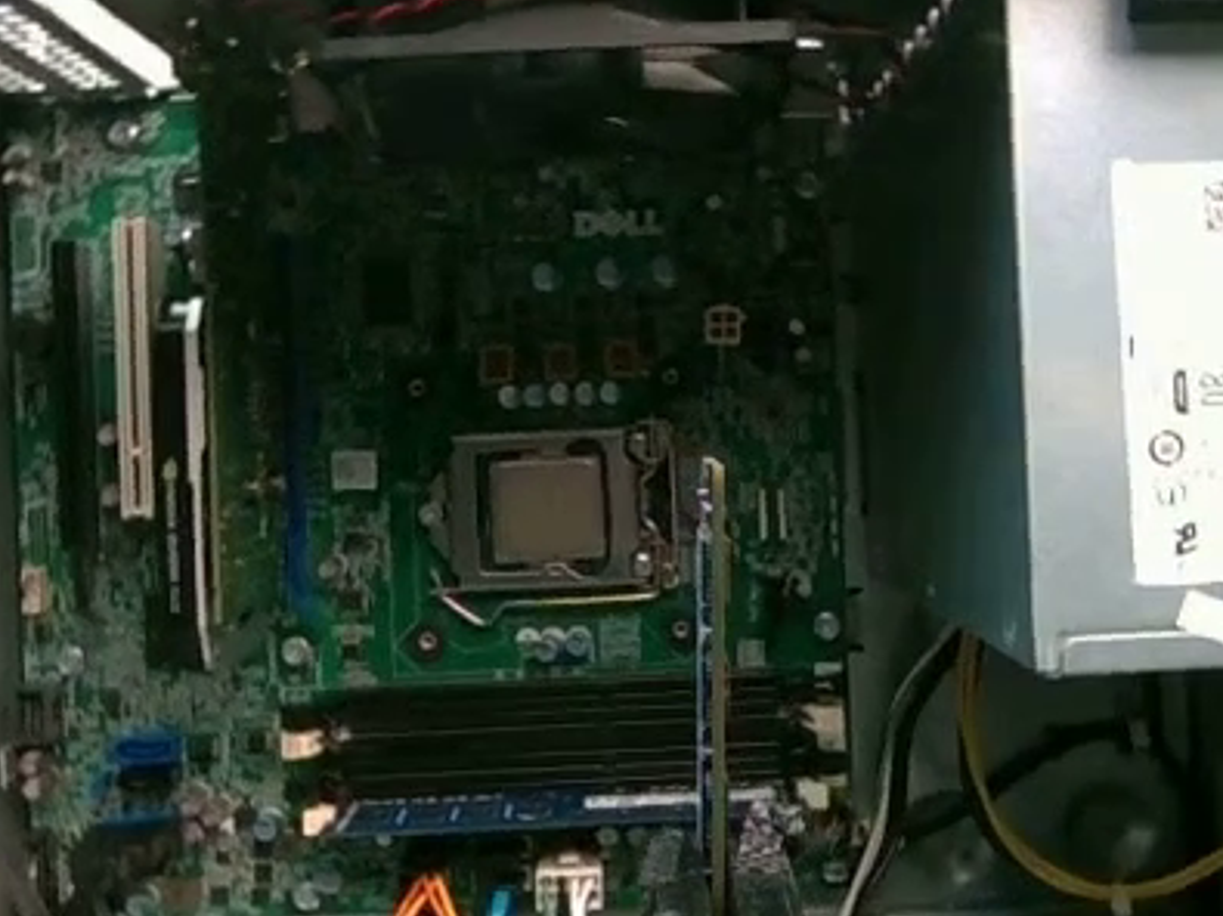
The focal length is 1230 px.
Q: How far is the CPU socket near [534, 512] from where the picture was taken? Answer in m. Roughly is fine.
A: The CPU socket near [534, 512] sits 0.36 meters from the camera.
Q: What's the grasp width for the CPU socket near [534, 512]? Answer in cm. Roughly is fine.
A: The span of the CPU socket near [534, 512] from edge to edge is 5 centimeters.
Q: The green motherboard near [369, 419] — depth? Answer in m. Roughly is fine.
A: The green motherboard near [369, 419] is at a depth of 0.36 meters.
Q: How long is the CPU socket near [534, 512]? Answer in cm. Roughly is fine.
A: The estimated length of the CPU socket near [534, 512] is 7 centimeters.
